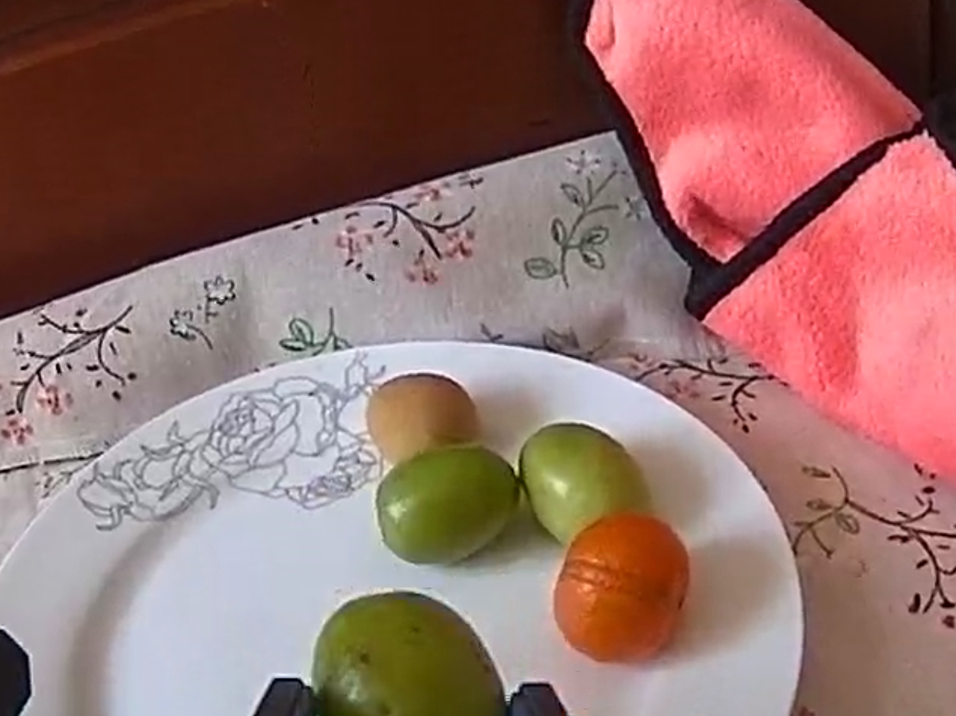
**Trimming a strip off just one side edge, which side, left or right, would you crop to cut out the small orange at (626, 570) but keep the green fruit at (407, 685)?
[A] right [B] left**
A

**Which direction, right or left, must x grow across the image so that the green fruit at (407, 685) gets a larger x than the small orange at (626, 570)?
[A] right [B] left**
B

